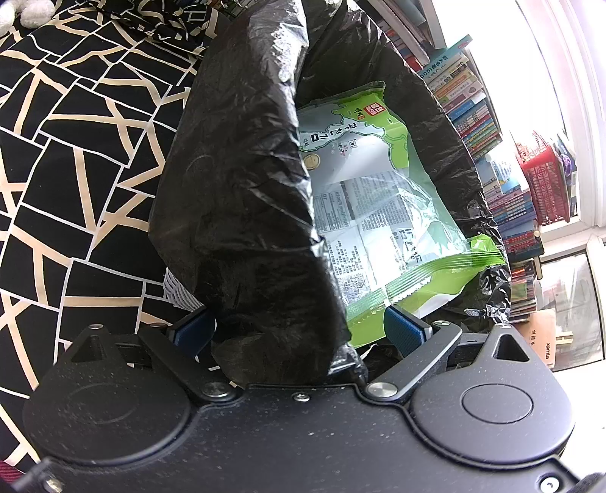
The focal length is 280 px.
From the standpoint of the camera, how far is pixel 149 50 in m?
0.271

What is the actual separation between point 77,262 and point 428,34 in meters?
0.492

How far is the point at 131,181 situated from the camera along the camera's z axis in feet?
0.765

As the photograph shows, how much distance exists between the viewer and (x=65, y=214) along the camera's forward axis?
181mm

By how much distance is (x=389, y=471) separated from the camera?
36mm

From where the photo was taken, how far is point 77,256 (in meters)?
0.183

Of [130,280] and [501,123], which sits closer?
[130,280]

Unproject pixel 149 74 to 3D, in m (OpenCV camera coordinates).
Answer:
(-0.184, -0.200, 0.265)

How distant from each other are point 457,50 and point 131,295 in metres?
0.510

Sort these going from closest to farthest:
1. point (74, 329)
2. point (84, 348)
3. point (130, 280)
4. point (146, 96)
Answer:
point (84, 348) < point (74, 329) < point (130, 280) < point (146, 96)

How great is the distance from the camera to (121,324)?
0.651ft

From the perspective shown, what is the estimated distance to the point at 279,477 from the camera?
35 millimetres

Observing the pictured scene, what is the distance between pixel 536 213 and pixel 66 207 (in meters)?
0.794

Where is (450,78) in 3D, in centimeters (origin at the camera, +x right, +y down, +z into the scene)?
(24.4, -25.9, 35.5)

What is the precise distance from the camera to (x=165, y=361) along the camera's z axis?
6.7 centimetres

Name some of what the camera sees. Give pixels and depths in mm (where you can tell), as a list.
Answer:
- black bag [242, 182]
- black rug [76, 152]: 194 mm
- green packet [379, 212]

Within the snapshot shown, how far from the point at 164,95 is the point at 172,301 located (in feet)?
0.769

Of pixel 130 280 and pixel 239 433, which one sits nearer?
pixel 239 433
